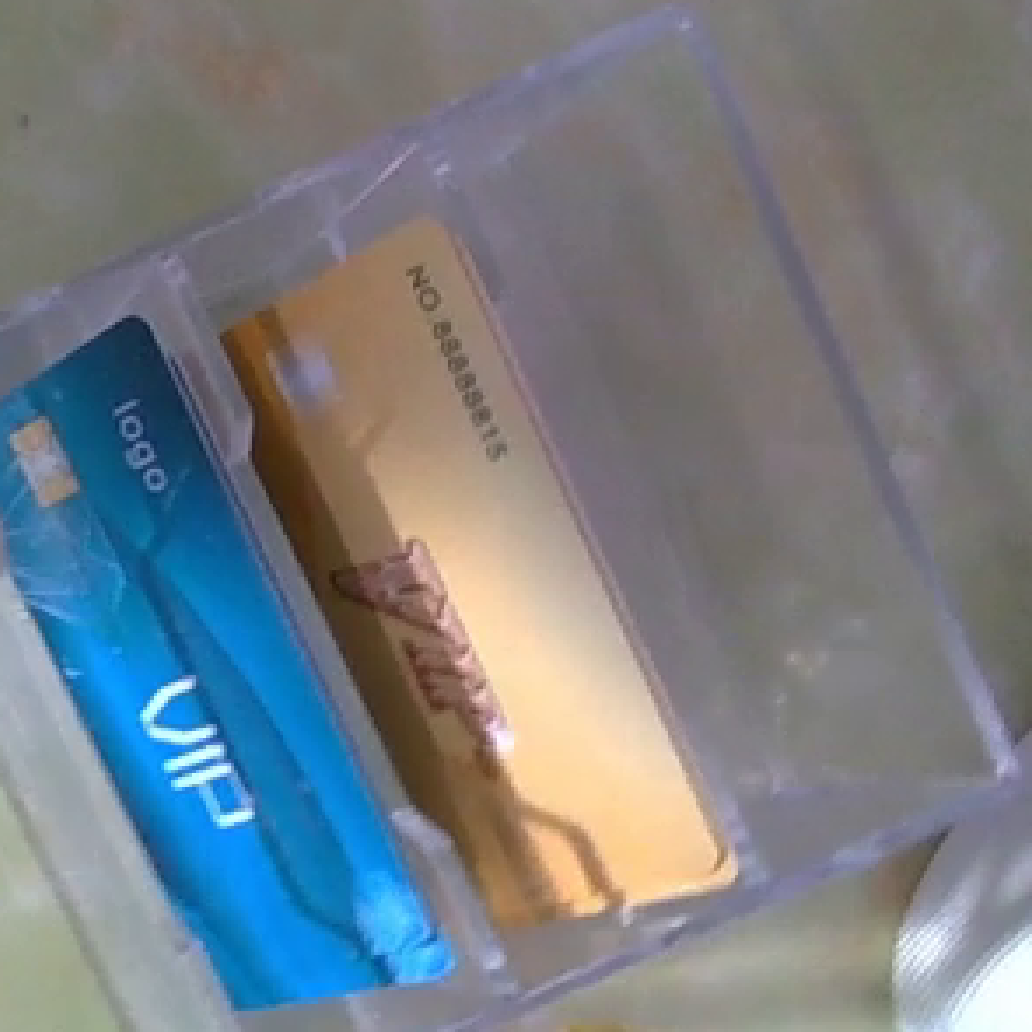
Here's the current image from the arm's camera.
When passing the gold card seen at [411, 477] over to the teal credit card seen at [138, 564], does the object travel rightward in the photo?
no

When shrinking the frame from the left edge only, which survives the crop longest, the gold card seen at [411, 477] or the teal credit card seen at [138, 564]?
the gold card

